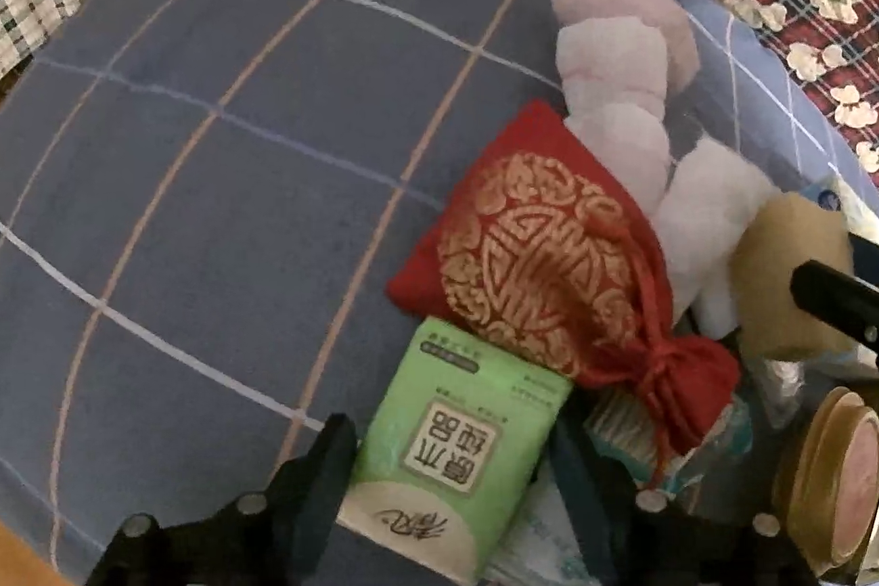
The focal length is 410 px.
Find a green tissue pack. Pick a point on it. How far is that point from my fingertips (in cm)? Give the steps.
Where the fingertips would meet: at (450, 424), depth ≈ 13.1 cm
Green tissue pack: at (457, 433), depth ≈ 10.7 cm
Ahead = object depth - fingertip depth = 10.7 - 13.1 = -2.4 cm
Right of the fingertips ≈ 0.2 cm
Down from the fingertips ≈ -0.4 cm
Straight-line distance = sqrt(ahead^2 + right^2 + down^2) = sqrt((-2.4)^2 + 0.2^2 + (-0.4)^2) = 2.4 cm
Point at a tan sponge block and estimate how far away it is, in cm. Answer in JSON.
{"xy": [792, 231], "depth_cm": 11.5}
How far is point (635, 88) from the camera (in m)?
0.13
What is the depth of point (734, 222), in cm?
11.9
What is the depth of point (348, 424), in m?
0.11
